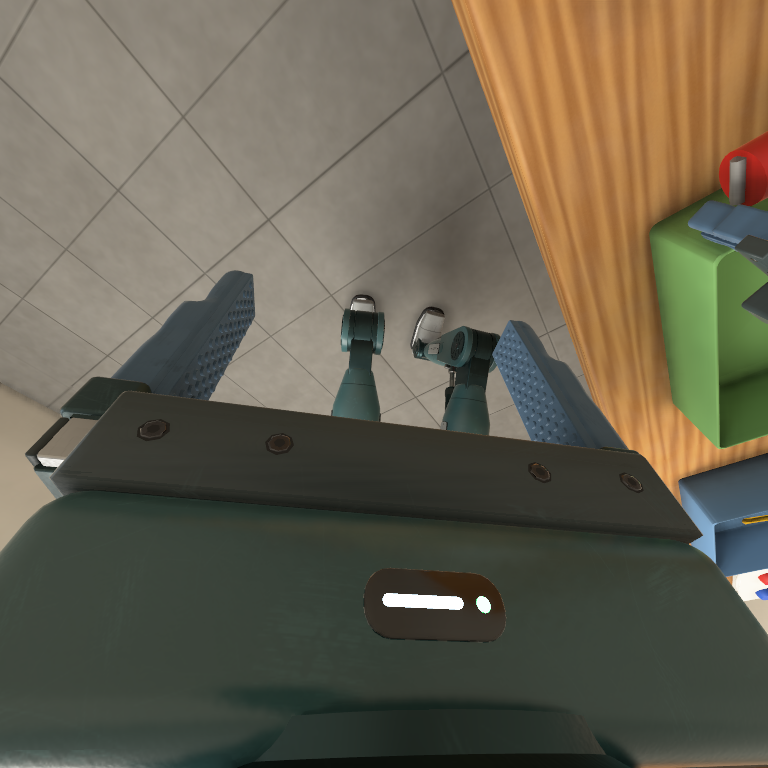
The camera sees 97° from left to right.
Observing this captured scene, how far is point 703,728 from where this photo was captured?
1.61 inches

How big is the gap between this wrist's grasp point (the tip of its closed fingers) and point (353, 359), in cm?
61.5

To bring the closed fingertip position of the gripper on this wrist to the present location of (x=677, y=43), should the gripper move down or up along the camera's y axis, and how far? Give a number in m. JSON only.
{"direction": "up", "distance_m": 0.261}

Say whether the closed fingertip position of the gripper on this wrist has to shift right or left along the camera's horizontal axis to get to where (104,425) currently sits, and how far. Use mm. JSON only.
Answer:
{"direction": "left", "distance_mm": 46}

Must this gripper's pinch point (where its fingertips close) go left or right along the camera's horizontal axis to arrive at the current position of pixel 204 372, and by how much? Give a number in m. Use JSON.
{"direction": "left", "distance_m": 0.052}

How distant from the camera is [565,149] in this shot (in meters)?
0.334

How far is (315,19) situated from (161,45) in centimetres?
36.7

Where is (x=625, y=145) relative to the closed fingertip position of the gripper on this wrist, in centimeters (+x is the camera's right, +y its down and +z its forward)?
(23.9, -20.7, 18.3)

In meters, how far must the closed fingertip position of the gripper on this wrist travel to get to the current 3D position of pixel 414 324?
1.154

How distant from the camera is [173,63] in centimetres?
80.5

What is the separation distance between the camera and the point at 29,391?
1452 mm

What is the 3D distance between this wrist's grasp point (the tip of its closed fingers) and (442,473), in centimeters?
10.0

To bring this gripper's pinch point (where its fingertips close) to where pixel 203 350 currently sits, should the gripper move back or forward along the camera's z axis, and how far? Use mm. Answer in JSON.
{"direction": "back", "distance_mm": 53}

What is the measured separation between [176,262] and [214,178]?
31.3 centimetres

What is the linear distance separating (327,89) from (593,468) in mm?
1095

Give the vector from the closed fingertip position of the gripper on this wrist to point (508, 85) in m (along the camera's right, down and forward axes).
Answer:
(0.112, -0.239, 0.152)

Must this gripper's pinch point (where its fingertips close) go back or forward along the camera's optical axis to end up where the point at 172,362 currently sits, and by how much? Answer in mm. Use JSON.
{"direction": "back", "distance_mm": 63}

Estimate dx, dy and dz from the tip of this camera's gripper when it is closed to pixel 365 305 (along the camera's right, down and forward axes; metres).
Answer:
(-0.065, -0.245, 1.024)

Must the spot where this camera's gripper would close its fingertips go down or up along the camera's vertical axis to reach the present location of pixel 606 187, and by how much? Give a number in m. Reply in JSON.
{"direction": "up", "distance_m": 0.179}

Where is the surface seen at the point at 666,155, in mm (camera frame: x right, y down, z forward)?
(285, -231, 339)
